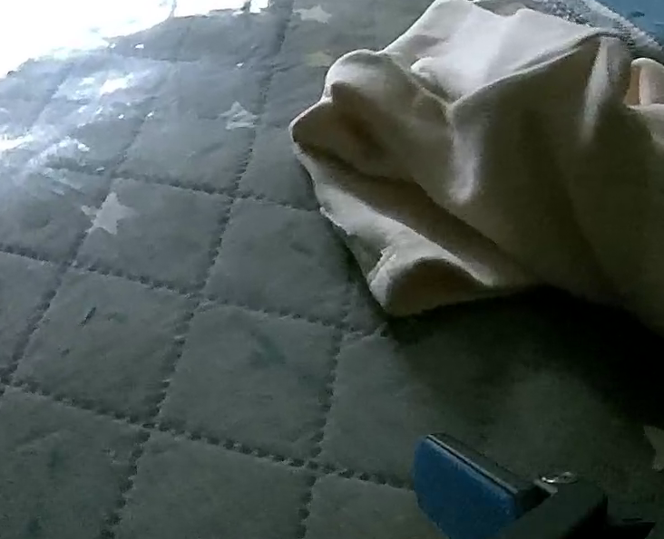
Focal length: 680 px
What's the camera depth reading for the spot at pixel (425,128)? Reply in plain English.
Somewhere near 0.269 metres.

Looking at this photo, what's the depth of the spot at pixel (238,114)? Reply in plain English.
Roughly 0.322 metres.

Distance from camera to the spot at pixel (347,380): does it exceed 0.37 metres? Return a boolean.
false

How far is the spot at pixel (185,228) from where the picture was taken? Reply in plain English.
The camera is 0.263 metres from the spot at pixel (185,228).

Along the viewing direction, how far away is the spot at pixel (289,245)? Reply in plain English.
Approximately 0.263 metres.

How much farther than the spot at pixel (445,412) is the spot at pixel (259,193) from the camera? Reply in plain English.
The gap is 0.064 metres.

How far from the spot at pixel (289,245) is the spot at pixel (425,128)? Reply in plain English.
Roughly 0.073 metres.

